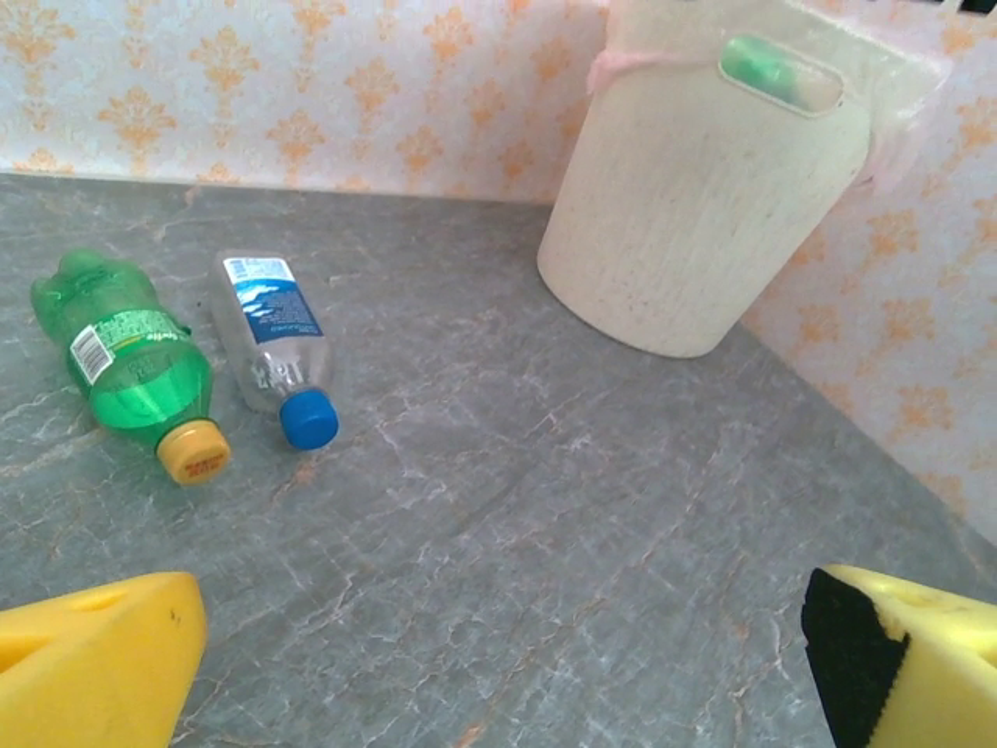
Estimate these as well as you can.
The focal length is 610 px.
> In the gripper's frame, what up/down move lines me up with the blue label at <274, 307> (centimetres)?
down by 5.4
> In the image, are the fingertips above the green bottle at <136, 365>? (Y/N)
N.
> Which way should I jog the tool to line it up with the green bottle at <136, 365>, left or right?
left
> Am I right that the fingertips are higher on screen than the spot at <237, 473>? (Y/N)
N.
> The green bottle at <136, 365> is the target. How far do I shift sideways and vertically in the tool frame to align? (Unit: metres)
left by 0.184, down by 0.058
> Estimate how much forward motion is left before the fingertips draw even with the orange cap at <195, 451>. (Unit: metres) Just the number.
0.180
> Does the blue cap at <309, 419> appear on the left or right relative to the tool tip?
left
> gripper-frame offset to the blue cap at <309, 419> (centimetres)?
left by 10.5, down by 9.7, forward by 22.3
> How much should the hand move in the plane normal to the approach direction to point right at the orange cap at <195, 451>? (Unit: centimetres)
left by 14.8, down by 9.1
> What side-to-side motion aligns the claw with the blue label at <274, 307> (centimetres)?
left by 13.8
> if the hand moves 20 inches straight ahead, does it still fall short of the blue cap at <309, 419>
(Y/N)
N.
